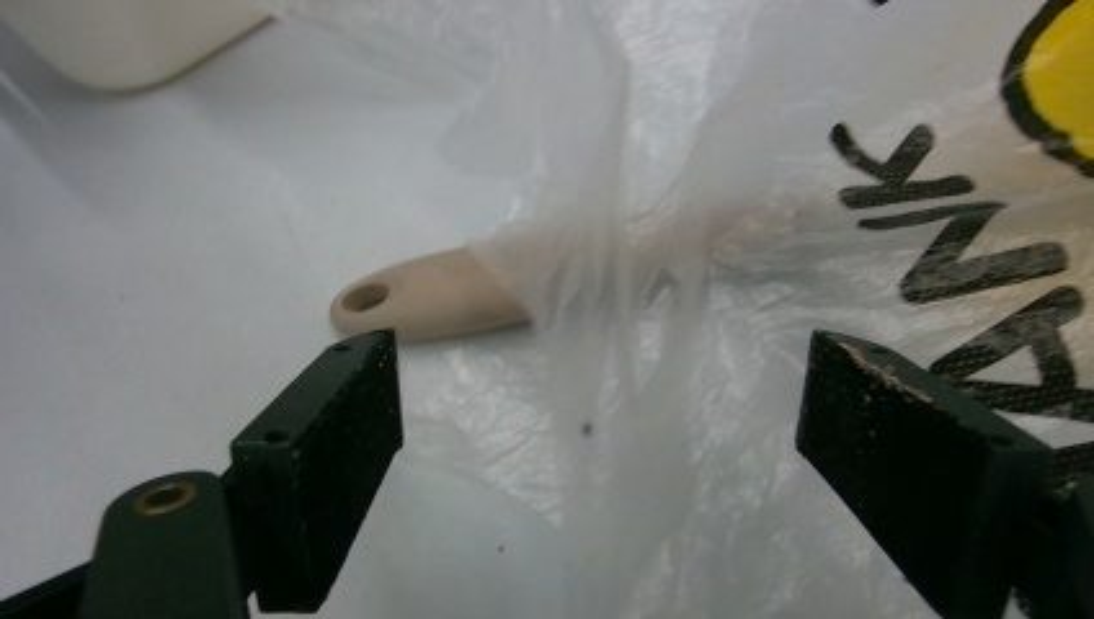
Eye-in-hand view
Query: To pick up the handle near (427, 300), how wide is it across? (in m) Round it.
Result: 0.02
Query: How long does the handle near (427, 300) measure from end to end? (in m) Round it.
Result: 0.05
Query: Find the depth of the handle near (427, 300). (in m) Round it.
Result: 0.14
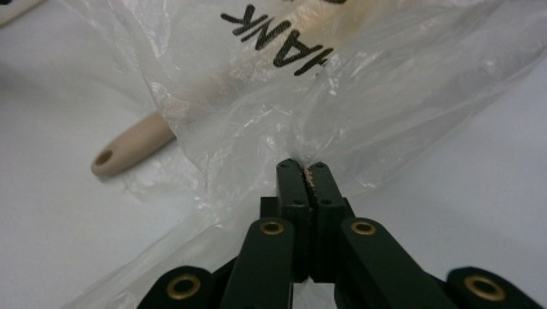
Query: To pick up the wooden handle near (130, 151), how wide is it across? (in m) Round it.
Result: 0.02
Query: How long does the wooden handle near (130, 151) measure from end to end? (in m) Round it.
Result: 0.05
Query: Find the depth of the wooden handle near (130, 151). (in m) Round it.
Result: 0.18
